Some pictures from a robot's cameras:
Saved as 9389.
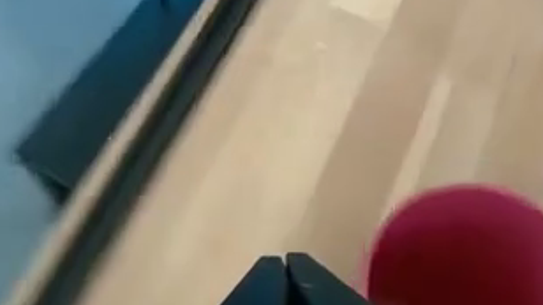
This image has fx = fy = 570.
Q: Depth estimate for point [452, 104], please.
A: 409 millimetres.
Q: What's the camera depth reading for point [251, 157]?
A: 373 millimetres.
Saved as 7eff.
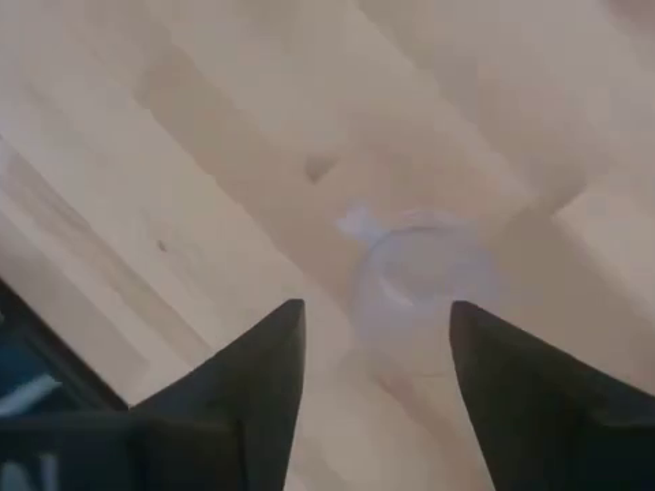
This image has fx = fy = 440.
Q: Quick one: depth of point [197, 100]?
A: 293 millimetres.
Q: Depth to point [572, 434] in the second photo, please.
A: 60 millimetres.
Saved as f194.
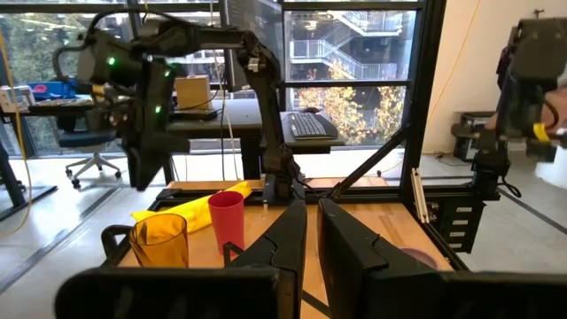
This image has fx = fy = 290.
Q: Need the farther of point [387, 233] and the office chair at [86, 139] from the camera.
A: The office chair at [86, 139].
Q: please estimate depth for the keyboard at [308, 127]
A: 1370 millimetres.
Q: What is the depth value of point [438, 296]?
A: 35 millimetres.
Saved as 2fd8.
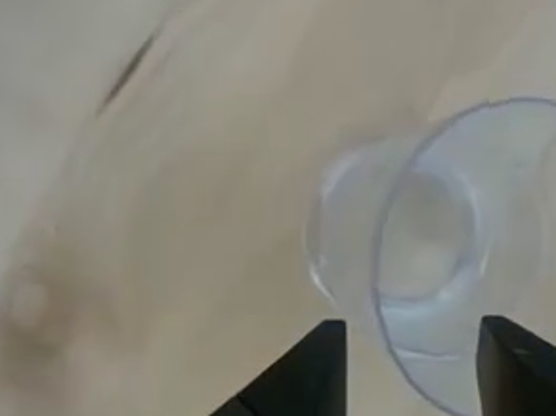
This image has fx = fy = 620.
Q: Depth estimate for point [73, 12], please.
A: 188 millimetres.
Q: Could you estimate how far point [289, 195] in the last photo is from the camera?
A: 202 millimetres.
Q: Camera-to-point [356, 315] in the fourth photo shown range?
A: 208 millimetres.
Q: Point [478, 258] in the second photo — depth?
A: 280 millimetres.
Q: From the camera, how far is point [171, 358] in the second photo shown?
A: 343 millimetres.
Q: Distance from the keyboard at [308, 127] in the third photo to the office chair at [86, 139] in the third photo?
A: 2822 millimetres.
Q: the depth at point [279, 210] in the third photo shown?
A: 827 millimetres.
